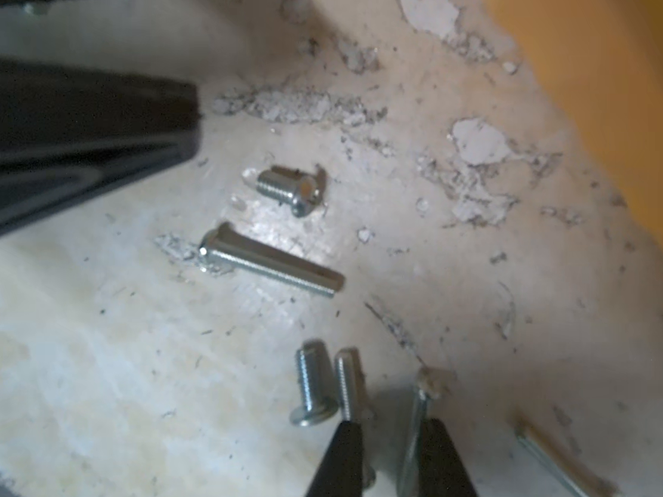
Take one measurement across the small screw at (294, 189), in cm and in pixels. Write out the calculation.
Real span ≈ 1.4 cm
Endpoints: (266, 170), (317, 204)
Apparent span = √((317 - 266)² + (204 - 170)²) = 61 px
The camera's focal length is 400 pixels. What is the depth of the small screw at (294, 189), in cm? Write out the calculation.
Distance = focal length · real span / apparent span = 400 · 1.4 / 61 = 9.2 cm
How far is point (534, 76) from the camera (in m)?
0.087
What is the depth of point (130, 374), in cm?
10.5
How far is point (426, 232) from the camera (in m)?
0.094
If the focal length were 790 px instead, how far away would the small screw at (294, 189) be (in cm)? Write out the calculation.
Distance = focal length · real span / apparent span = 790 · 1.4 / 61 = 18.1 cm
